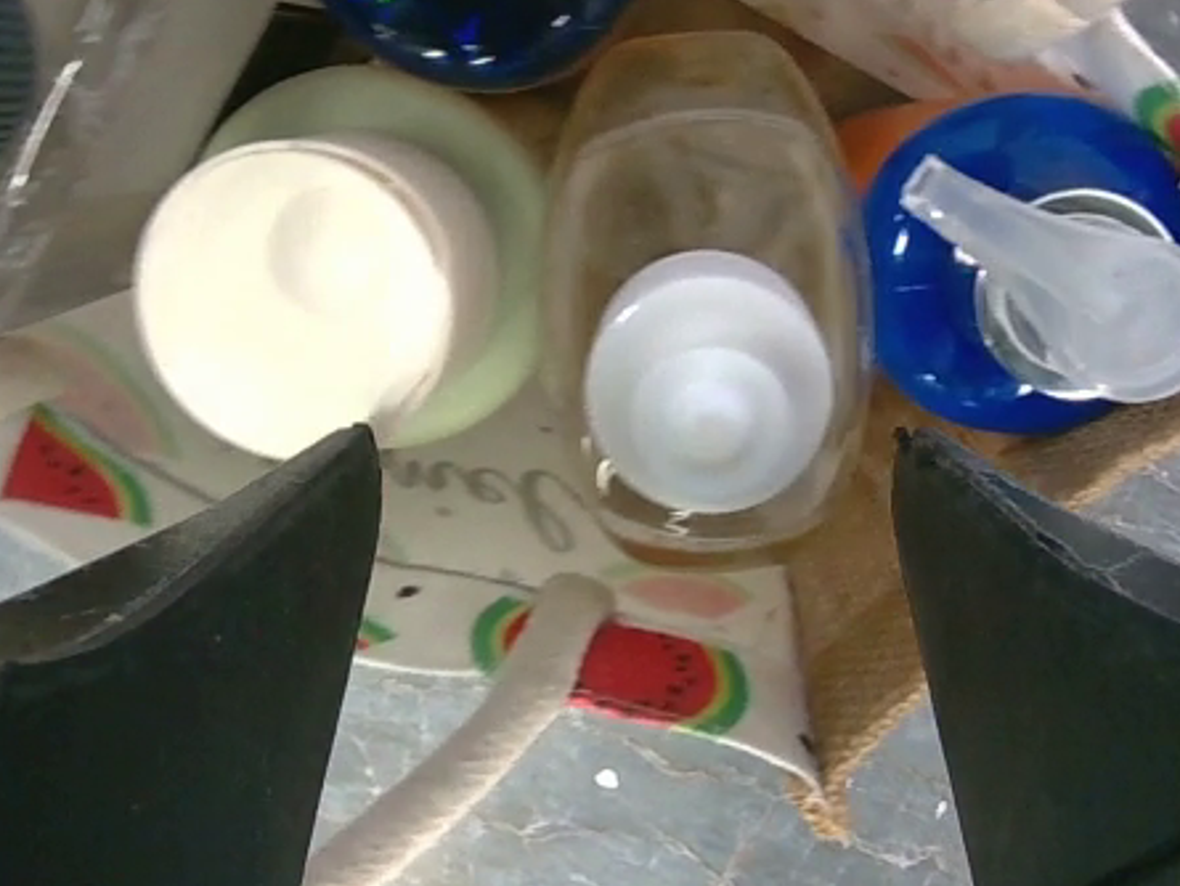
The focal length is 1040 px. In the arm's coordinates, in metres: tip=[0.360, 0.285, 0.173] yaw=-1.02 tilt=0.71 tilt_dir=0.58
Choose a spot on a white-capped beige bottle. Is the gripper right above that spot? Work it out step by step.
White-capped beige bottle: pixel (706, 263)
Spot straight below the gripper: (631, 462)
Offset right in the image ≈ 0.010 m
Offset up in the image ≈ 0.030 m
Image right, in the arm's axes = (cos(yaw), sin(yaw)) = (cos(-1.02), sin(-1.02)) = (0.523, -0.852)
Image up, in the arm's axes = (-sin(yaw), cos(yaw)) = (0.852, 0.523)
Move = offset right · image right + offset up · image up = 0.010 · (0.523, -0.852) + 0.030 · (0.852, 0.523) = (0.031, 0.007) m
New position = tip + move = (0.360, 0.285) + (0.031, 0.007) = (0.391, 0.292) m
Distance to move = √(0.031² + 0.007²) = 0.032 m
Lined up (within 0.02 m)? 0.032 ≥ 0.02, so no
